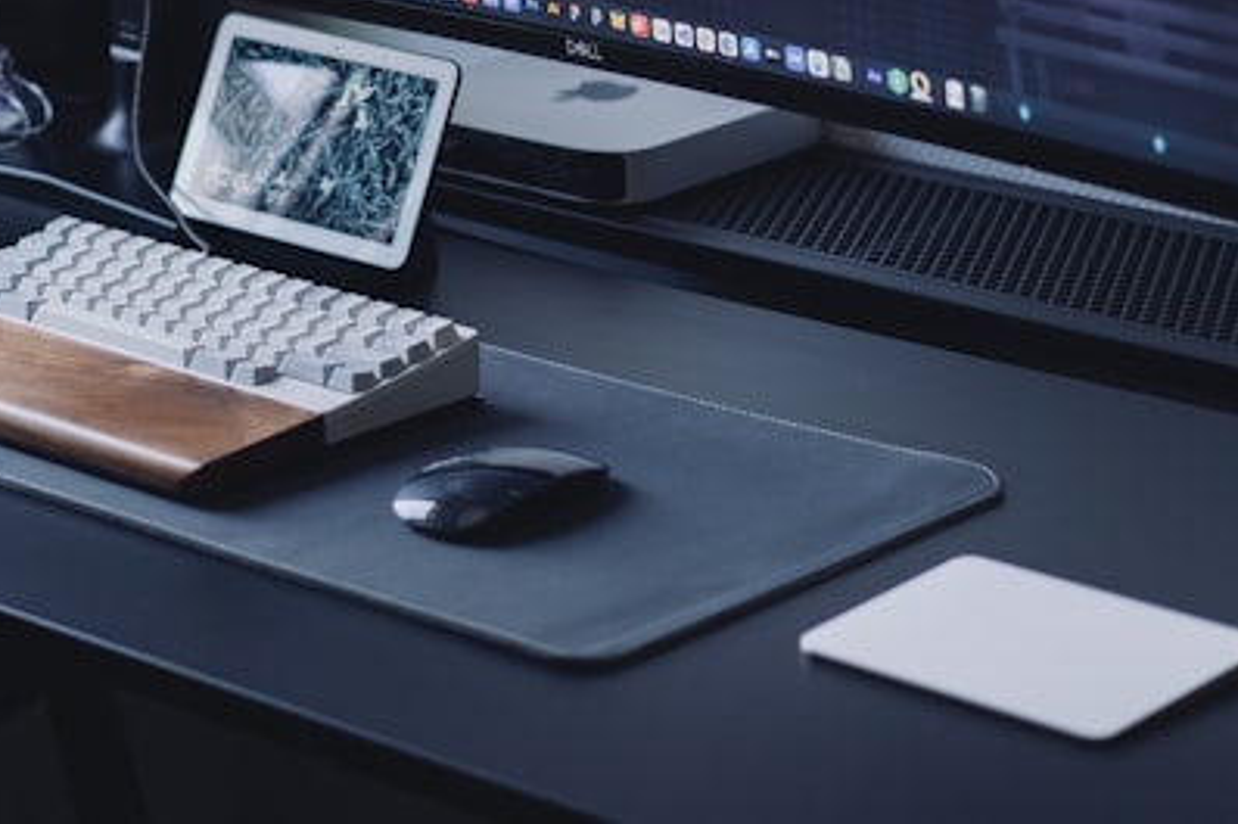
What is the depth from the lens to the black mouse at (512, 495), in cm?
304.0
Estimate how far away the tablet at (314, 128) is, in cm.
338.5
